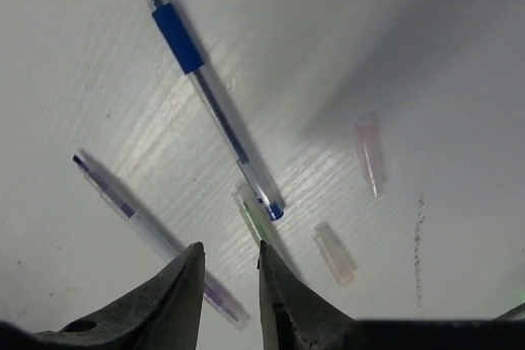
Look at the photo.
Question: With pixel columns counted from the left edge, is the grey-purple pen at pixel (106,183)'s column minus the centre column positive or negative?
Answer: Negative

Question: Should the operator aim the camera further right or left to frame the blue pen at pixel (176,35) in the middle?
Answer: Left

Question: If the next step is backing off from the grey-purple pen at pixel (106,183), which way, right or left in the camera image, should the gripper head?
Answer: Right

